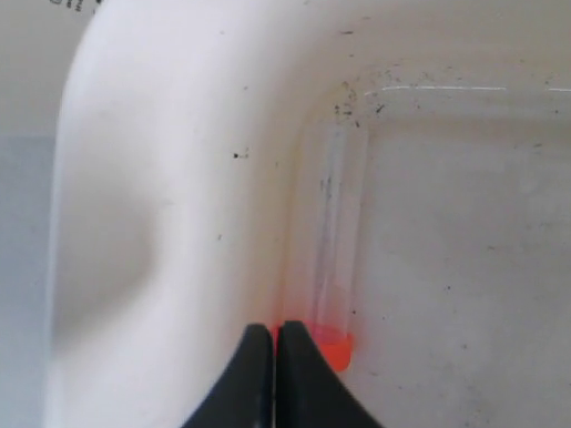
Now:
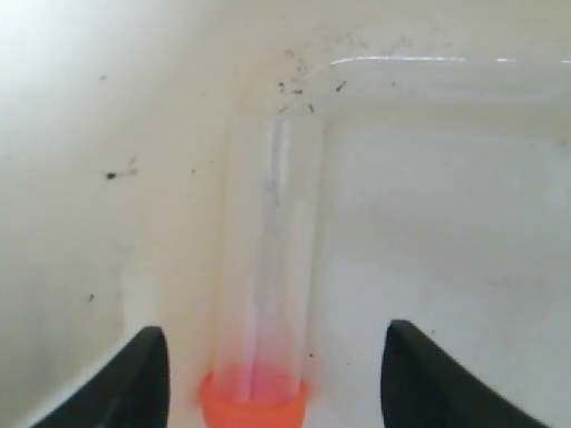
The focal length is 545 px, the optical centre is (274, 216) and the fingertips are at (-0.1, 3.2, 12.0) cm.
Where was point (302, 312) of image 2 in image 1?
[348, 278]
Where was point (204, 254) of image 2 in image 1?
[279, 229]
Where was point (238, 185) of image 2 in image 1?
[303, 181]
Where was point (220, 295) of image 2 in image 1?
[288, 264]
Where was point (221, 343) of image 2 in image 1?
[288, 300]
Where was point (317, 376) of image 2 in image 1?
[359, 329]
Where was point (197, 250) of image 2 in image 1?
[275, 225]
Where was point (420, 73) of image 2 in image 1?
[437, 98]
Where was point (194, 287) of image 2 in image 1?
[272, 253]
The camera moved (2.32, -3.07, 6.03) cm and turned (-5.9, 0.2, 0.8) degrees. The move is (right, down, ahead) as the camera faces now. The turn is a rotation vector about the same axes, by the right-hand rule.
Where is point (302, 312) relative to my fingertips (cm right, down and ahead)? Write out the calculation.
Match in image 1: (348, 278)
Lens distortion: small
With the camera's turn undone = (348, 278) rotated by (5.9, -0.2, -0.8) degrees = (346, 221)
Disparity in y = 221 - 312 = -91 px
Pixels from centre = 221 - 216 = 5 px
Depth = (focal length · move down - pixels from centre · move ahead) / disparity = (545 · (-3.07) - 5 · 6.03) / (-91) = (-1673.15 - 30.15) / (-91) = -1703.3 / (-91) = 18.7 cm
Right of the camera = (x - centre x) · depth / focal length = (302 - 274) · 18.7 / 545 = 1.0 cm
Down from the camera = (y - centre y) · depth / focal length = (312 - 216) · 18.7 / 545 = 3.3 cm
From the fingertips = (right, down, depth) - fingertips = (1.0, 3.3, 18.7) - (-0.1, 3.2, 12.0) = (1.1, 0.1, 6.7) cm
Between the fingers? no
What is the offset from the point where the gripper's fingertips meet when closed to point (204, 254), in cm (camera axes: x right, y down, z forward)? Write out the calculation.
Match in image 1: (279, 229)
Lens distortion: small
With the camera's turn undone = (279, 229) rotated by (5.9, -0.2, -0.8) degrees = (277, 173)
Disparity in y = 173 - 254 = -81 px
Pixels from centre = 173 - 216 = -43 px
Depth = (focal length · move down - pixels from centre · move ahead) / disparity = (545 · (-3.07) - (-43) · 6.03) / (-81) = (-1673.15 - (-259.29)) / (-81) = -1413.86 / (-81) = 17.5 cm
Right of the camera = (x - centre x) · depth / focal length = (204 - 274) · 17.5 / 545 = -2.2 cm
Down from the camera = (y - centre y) · depth / focal length = (254 - 216) · 17.5 / 545 = 1.2 cm
From the fingertips = (right, down, depth) - fingertips = (-2.2, 1.2, 17.5) - (-0.1, 3.2, 12.0) = (-2.1, -2.0, 5.5) cm
Between the fingers? no
